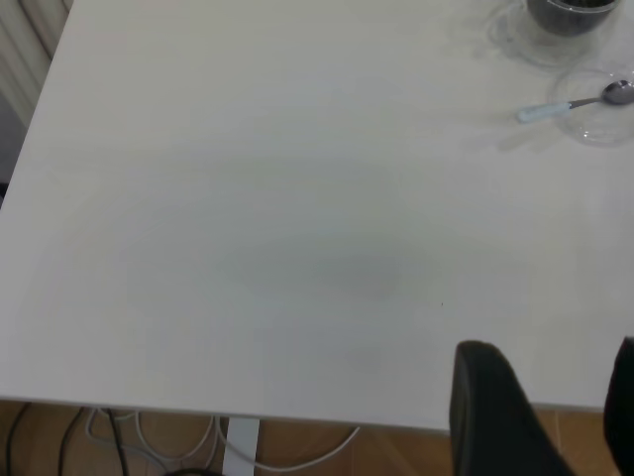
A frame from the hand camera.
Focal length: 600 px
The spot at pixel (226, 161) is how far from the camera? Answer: Approx. 0.540 m.
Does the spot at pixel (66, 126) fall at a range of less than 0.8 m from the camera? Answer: Yes.
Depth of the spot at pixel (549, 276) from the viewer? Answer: Approx. 0.487 m.
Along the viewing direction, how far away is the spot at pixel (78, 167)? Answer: Approx. 0.541 m.
